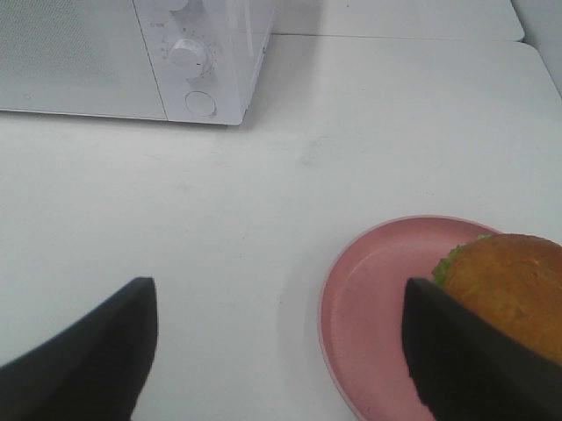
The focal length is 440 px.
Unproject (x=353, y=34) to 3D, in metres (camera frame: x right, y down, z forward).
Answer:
(0.113, -0.248, 0.685)

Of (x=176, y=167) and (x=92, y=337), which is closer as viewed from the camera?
(x=92, y=337)

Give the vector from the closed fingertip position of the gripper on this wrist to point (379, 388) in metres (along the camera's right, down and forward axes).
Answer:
(0.074, 0.116, 0.214)

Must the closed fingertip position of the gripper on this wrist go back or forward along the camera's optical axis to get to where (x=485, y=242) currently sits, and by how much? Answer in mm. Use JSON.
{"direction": "forward", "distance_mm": 190}

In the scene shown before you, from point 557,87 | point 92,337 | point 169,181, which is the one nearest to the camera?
point 92,337

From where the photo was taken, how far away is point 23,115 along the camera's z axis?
575mm

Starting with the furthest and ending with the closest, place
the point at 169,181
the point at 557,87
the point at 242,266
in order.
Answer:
the point at 557,87
the point at 169,181
the point at 242,266

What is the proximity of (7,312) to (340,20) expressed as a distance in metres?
0.606

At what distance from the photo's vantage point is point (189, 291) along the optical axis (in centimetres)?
39.9

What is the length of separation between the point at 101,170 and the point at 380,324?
0.347 m

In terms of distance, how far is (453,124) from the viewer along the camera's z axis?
0.541 m

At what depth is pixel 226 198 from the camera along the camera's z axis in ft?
1.546

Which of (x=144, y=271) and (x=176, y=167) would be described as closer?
(x=144, y=271)

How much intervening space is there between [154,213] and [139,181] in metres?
0.054

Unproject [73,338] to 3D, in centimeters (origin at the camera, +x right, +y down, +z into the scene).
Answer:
(-3.9, 2.7, 8.4)

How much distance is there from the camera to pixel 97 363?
8.2cm

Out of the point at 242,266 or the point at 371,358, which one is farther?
the point at 242,266

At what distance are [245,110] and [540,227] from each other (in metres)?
0.344

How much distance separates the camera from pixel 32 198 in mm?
479

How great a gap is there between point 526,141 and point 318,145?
243mm

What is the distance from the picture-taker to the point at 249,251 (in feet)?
1.397

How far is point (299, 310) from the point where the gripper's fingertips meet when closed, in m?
0.273

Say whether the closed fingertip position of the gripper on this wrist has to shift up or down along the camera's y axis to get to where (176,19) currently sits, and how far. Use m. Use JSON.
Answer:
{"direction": "up", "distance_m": 0.203}

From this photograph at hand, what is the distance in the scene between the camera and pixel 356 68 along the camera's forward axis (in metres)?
0.625

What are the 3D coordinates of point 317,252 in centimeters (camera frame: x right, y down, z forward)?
(3.5, 5.6, 42.3)

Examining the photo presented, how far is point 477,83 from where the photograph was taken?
59.4 centimetres

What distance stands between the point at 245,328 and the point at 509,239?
0.217m
